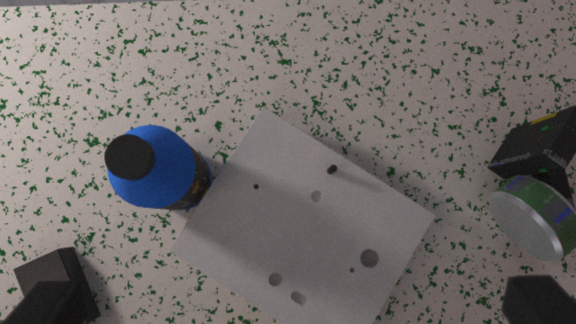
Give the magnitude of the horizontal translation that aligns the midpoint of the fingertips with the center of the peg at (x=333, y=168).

8.0 cm

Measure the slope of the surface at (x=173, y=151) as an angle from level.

61°

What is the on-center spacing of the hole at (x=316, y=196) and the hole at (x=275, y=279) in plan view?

8.4 cm

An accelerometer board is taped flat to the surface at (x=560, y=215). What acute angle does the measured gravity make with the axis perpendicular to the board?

3°

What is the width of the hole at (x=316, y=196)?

1.1 cm

